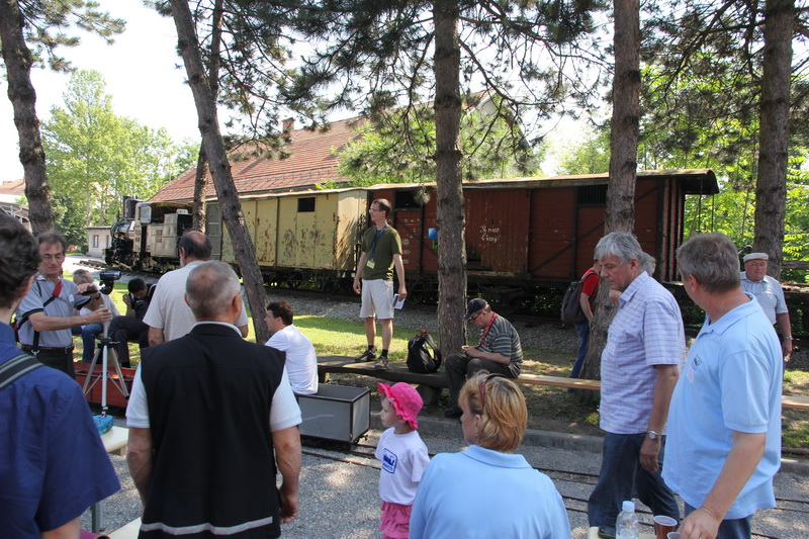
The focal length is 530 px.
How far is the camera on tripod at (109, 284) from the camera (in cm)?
494.9
